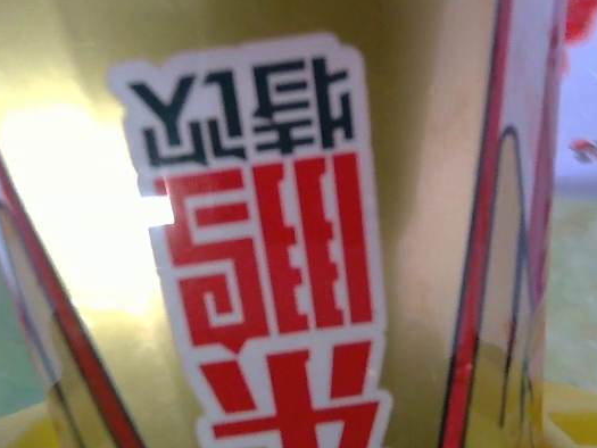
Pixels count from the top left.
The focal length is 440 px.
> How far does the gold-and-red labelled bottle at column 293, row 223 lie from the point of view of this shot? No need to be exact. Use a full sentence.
The depth at the gold-and-red labelled bottle at column 293, row 223 is 5 centimeters.
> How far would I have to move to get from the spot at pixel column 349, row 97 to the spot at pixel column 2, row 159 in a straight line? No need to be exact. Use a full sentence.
The spot at pixel column 349, row 97 and the spot at pixel column 2, row 159 sit about 4 centimeters from each other.
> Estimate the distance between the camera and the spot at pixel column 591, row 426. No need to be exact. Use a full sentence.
Relative to the camera, the spot at pixel column 591, row 426 sits at a depth of 6 centimeters.
